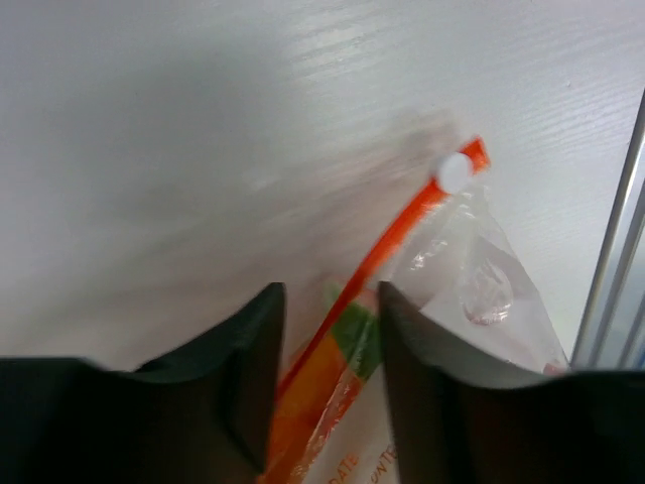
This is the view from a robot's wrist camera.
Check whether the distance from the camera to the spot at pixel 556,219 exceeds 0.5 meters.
Nope
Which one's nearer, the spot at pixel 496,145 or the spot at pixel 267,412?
The spot at pixel 267,412
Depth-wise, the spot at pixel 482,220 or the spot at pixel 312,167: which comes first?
The spot at pixel 312,167
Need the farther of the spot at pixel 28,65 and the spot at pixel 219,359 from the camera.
The spot at pixel 28,65
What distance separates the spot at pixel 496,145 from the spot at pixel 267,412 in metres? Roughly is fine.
0.14 meters
